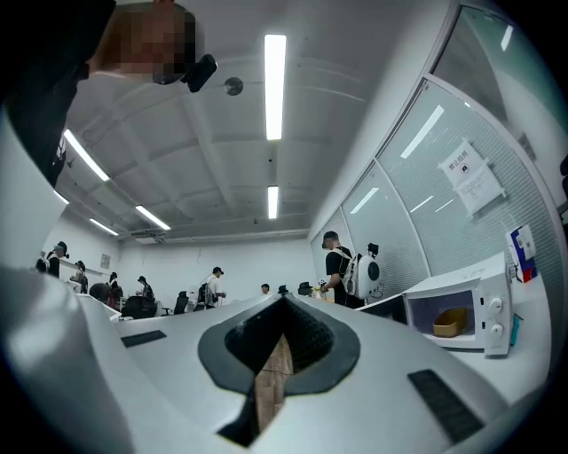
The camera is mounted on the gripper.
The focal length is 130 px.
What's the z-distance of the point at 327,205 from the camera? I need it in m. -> 2.75
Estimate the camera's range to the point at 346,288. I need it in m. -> 1.23
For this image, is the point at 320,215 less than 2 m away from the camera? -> no
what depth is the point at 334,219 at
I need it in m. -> 2.54
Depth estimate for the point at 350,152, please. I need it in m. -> 1.80
